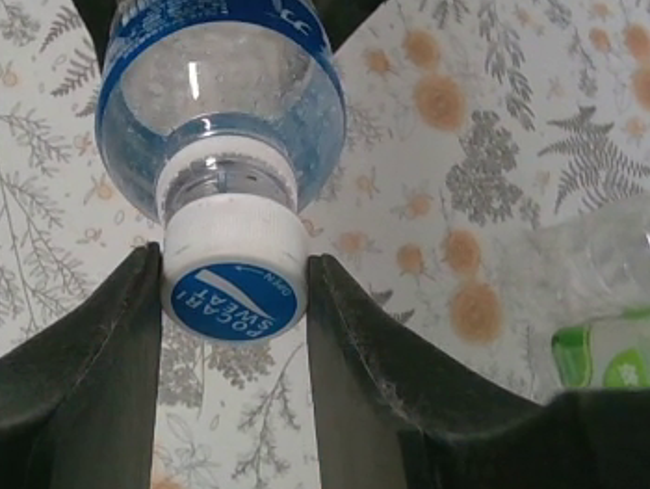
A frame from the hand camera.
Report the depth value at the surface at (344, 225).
Around 47.9cm.

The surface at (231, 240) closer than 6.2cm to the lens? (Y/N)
N.

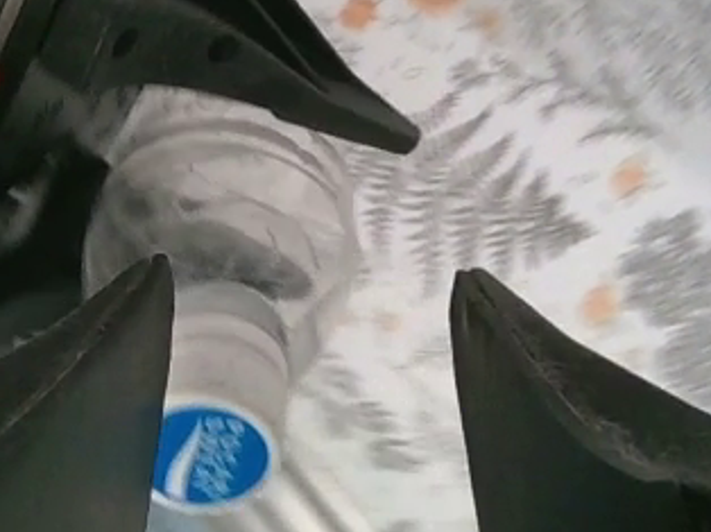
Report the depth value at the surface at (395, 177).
Around 47.3cm.

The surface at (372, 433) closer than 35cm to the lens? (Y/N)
N.

